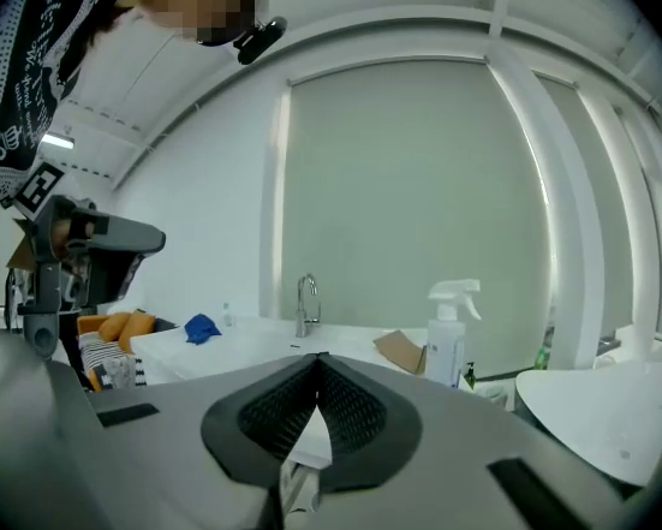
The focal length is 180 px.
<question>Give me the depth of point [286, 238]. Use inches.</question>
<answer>It's roughly 39.6 inches from the lens.</answer>
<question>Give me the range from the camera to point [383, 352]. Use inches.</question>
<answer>Looks like 21.0 inches.</answer>
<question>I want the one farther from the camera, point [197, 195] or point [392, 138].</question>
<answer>The more distant is point [197, 195].</answer>
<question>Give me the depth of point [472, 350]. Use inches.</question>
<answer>Depth: 27.9 inches.</answer>
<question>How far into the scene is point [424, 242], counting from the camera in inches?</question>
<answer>31.8 inches.</answer>
